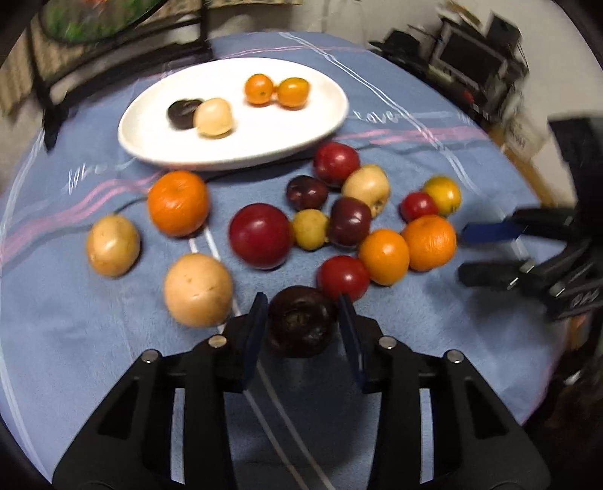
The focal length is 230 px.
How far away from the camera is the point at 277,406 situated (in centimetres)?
10.7

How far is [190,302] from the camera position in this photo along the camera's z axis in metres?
0.110

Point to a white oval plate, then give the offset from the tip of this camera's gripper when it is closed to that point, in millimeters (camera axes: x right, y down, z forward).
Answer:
[263, 124], offset (-39, -153, 88)

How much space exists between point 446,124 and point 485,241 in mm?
246

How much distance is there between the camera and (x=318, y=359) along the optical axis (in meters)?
0.125

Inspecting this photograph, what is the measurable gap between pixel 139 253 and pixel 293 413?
0.498 feet

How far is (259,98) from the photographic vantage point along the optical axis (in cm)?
22.1

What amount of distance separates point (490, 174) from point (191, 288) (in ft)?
1.296

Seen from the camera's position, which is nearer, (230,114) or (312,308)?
(312,308)

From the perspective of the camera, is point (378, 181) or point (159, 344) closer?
point (159, 344)

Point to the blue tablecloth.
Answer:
(94, 339)

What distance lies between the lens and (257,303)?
0.352 feet

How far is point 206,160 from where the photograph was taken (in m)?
0.146

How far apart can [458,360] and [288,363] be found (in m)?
0.093

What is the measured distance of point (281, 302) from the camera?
0.119 metres

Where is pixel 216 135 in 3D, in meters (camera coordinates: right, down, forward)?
(-0.080, -0.098, 0.193)

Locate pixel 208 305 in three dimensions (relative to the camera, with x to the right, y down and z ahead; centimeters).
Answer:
(-4.9, 3.5, 11.3)

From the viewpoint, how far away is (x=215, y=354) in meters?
0.070

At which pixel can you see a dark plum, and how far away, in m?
(301, 320), 0.113 m

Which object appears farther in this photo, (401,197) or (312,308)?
(401,197)
